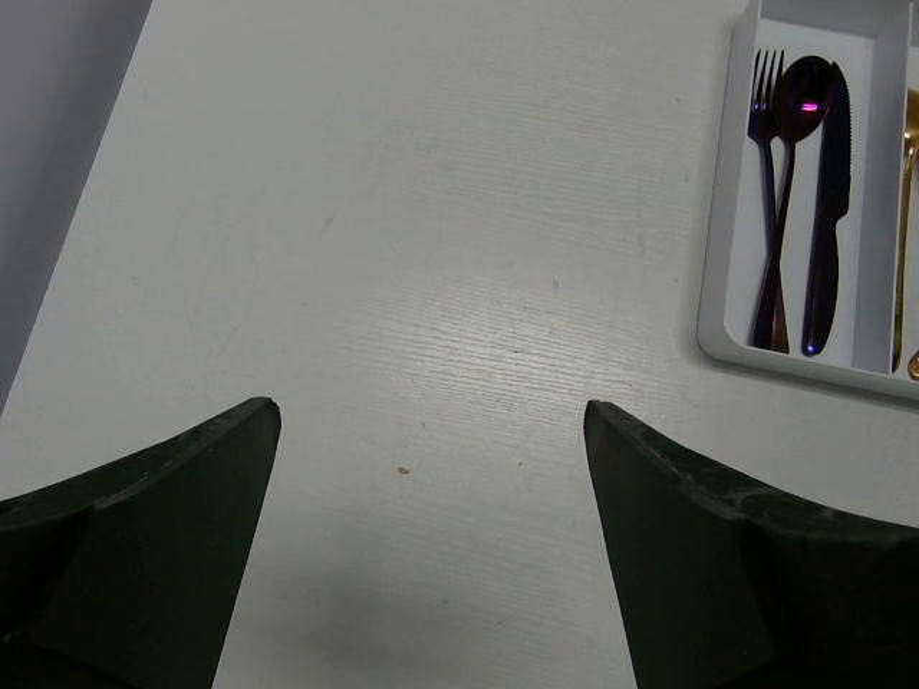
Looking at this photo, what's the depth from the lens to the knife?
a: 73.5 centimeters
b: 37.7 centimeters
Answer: b
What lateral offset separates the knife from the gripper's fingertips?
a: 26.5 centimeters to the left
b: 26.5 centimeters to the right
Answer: b
